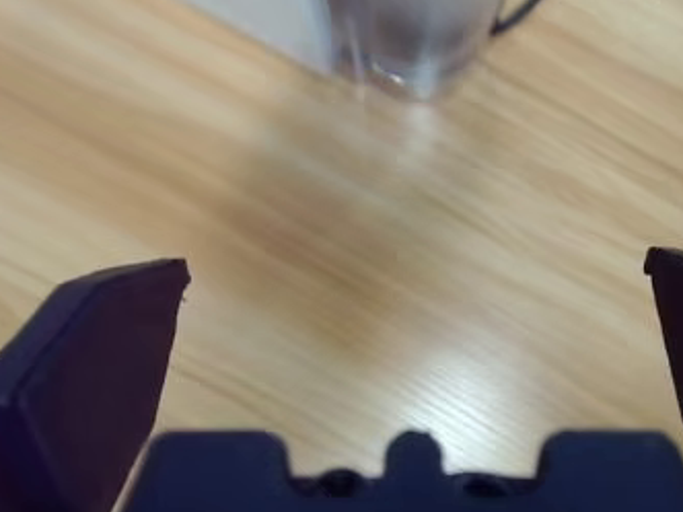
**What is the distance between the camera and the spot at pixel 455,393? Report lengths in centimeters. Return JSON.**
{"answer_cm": 32.9}

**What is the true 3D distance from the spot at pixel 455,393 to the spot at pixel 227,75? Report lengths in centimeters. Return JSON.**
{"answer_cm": 21.7}

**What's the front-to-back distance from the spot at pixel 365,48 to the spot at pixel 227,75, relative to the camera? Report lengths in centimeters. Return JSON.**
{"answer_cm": 5.9}

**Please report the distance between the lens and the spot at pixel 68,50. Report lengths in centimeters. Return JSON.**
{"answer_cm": 36.1}

